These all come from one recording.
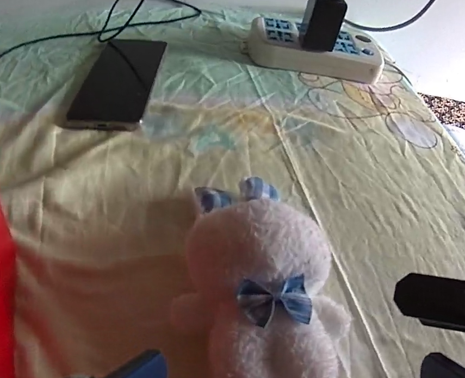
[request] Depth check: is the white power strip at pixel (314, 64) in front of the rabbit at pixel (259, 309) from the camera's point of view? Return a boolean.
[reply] false
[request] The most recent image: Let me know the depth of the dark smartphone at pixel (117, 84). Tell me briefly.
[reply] Somewhere near 38.6 centimetres.
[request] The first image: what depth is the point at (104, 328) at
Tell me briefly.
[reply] 22.2 centimetres or so.
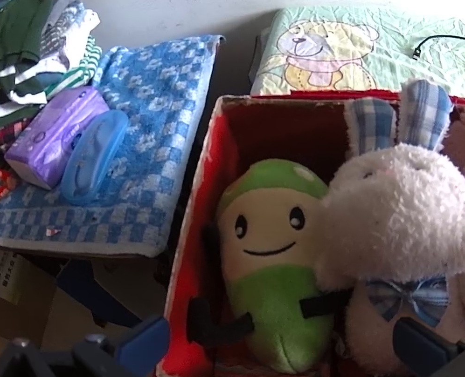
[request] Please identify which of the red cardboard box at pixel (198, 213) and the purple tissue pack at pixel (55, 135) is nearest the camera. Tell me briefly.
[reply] The red cardboard box, it seems.
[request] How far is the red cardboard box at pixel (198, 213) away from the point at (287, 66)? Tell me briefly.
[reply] 32.6 centimetres
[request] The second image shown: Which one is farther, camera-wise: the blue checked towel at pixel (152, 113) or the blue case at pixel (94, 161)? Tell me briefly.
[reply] The blue checked towel is further.
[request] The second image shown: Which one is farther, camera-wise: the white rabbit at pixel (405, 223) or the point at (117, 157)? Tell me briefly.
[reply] the point at (117, 157)
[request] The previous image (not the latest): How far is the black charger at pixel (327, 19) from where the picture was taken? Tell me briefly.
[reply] The camera is 41.7 centimetres from the black charger at pixel (327, 19).
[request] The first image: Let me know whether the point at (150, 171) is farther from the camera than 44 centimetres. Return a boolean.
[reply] false
